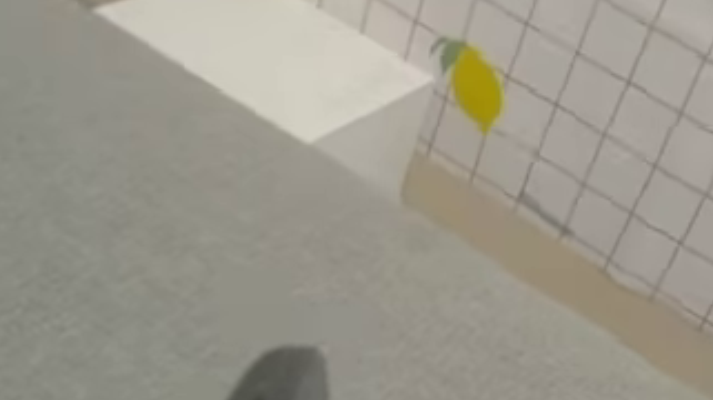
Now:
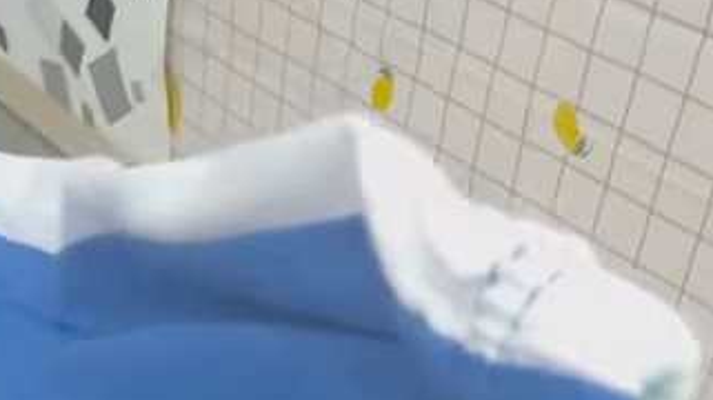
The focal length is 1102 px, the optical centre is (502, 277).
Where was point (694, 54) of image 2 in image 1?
out of view
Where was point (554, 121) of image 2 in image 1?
out of view
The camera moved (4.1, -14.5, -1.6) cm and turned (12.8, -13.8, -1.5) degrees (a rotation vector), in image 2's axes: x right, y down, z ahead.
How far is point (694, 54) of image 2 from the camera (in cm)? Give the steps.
In image 1: out of view, so can't triangulate
Depth ≈ 85.1 cm
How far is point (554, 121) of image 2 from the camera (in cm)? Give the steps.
In image 1: out of view, so can't triangulate
Depth ≈ 95.6 cm
